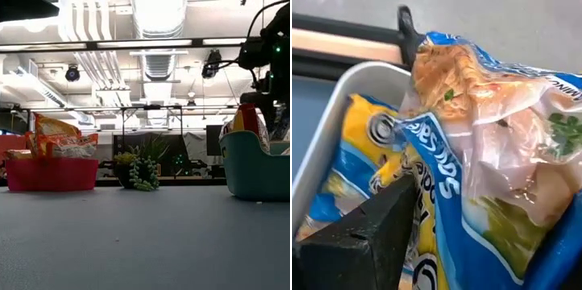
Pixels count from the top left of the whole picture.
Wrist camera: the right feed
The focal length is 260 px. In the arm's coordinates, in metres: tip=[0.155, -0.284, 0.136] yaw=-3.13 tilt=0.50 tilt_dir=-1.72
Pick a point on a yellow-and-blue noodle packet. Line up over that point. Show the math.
Yellow-and-blue noodle packet: at (531, 153)
Where the gripper would land: (473, 188)
Gap right in the picture ≈ 0.008 m
Gap up in the picture ≈ 0.011 m
Picture right, in the arm's axes = (cos(yaw), sin(yaw)) = (cos(-3.13), sin(-3.13)) = (-1.000, -0.012)
Picture up, in the arm's axes = (-sin(yaw), cos(yaw)) = (0.012, -1.000)
Move = gap right * picture right + gap up * picture up = 0.008 * (-1.000, -0.012) + 0.011 * (0.012, -1.000) = (-0.008, -0.011) m
Target = tip + move = (0.155, -0.284) + (-0.008, -0.011) = (0.147, -0.295) m
Length of the move = sqrt((-0.008)^2 + (-0.011)^2) = 0.014 m
Lined up before the move (within 0.02 m)? 0.014 < 0.02, so yes
